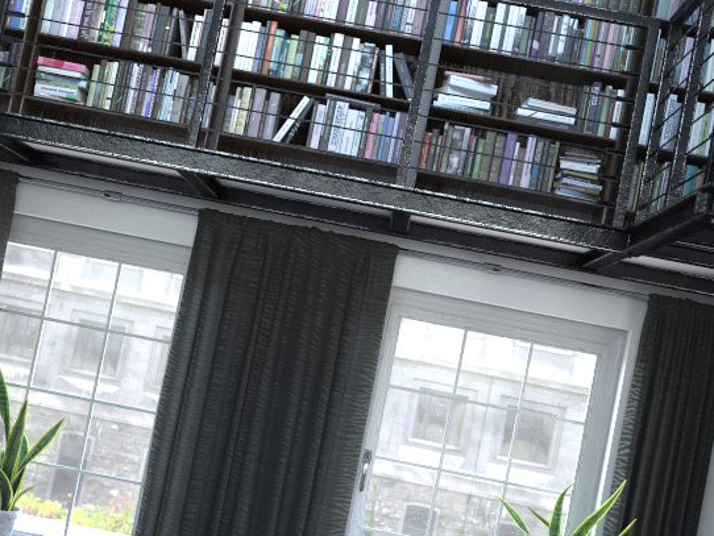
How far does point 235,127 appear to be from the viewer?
17.2 ft

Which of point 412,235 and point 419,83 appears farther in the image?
point 412,235

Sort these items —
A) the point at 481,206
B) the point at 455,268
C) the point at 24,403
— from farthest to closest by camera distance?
the point at 455,268 → the point at 24,403 → the point at 481,206

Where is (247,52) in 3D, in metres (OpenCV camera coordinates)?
(-0.50, -0.97, 5.28)

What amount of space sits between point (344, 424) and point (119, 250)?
4.54 feet

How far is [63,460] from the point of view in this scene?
5.55 meters

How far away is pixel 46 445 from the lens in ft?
17.7

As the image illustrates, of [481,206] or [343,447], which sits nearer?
[481,206]

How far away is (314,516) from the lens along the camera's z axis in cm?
530

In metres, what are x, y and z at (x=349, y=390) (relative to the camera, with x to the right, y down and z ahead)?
(-0.03, 0.56, 5.28)

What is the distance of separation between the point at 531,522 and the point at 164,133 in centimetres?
252

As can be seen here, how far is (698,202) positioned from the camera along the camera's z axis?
342cm

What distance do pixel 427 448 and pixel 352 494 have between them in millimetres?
441

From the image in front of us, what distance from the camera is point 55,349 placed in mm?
5595

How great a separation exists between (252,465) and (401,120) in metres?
1.69

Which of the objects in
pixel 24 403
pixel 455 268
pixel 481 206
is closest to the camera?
pixel 481 206

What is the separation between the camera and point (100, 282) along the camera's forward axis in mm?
5619

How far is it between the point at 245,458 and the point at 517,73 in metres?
2.18

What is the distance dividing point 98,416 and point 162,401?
1.35 feet

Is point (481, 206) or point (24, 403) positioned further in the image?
point (24, 403)

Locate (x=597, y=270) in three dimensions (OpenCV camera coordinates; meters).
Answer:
(1.10, 0.01, 5.35)

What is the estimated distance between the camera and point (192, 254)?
540 cm

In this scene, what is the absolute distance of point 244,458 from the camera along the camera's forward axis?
5264mm
